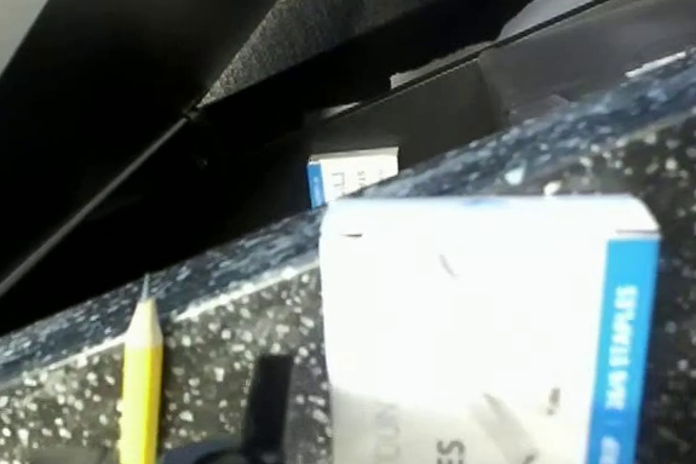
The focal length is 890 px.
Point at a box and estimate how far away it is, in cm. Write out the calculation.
Position in the image: (471, 351)
Opposite edges: (329, 393), (643, 393)
Size in the image = 643 - 329 = 314 px
Physical size ≈ 5.6 cm
Depth = focal length · physical size / size in the image = 890 · 5.6 / 314 = 15.9 cm
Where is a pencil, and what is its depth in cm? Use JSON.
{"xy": [141, 387], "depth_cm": 18.1}
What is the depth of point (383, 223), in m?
0.15
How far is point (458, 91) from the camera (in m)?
0.53
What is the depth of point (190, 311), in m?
0.18
